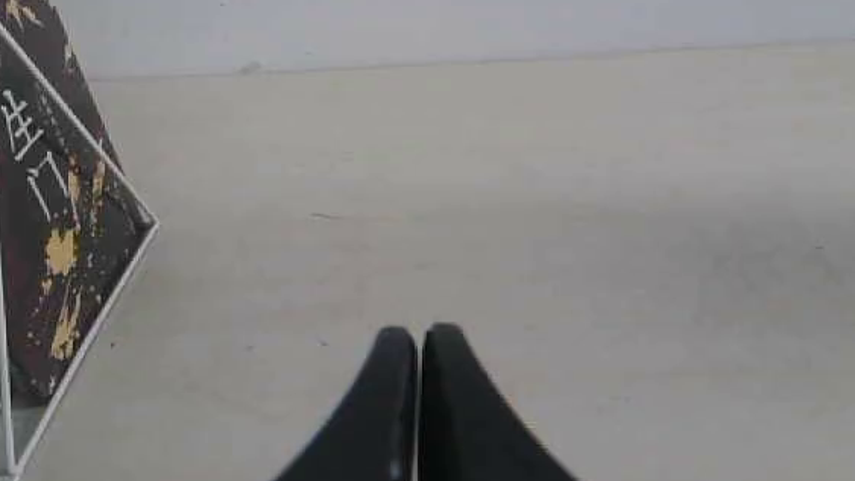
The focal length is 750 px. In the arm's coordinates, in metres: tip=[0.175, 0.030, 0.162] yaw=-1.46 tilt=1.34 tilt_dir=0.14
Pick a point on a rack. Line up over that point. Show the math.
Rack: at (0, 289)
Where the gripper would land: below the picture
Offset right in the picture ≈ -0.197 m
Offset up in the picture ≈ 0.168 m
Picture right, in the arm's axes = (cos(yaw), sin(yaw)) = (cos(-1.46), sin(-1.46)) = (0.111, -0.994)
Picture up, in the arm's axes = (-sin(yaw), cos(yaw)) = (0.994, 0.111)
Move = offset right · picture right + offset up · picture up = -0.197 · (0.111, -0.994) + 0.168 · (0.994, 0.111) = (0.145, 0.214) m
Goal = tip + move = (0.175, 0.030) + (0.145, 0.214) = (0.320, 0.244) m
Distance to move = √(0.145² + 0.214²) = 0.258 m
Lined up before the move (within 0.02 m)? 0.258 ≥ 0.02, so no
